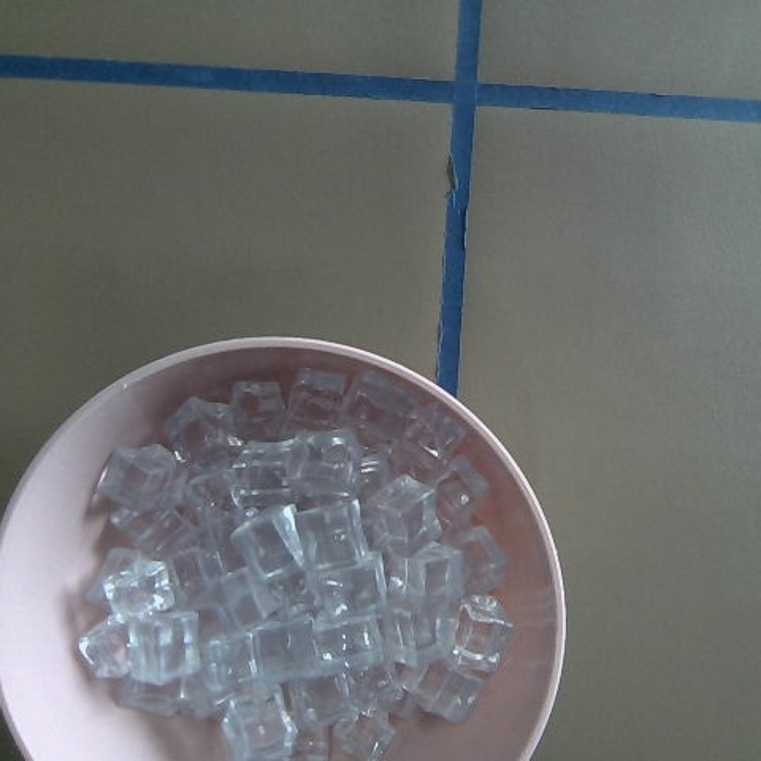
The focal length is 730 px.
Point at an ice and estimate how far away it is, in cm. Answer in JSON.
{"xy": [164, 638], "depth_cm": 29.2}
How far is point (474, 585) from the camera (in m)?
0.30
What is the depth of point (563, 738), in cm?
36.1
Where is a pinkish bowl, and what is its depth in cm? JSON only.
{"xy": [61, 712], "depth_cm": 27.7}
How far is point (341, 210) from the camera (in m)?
0.34
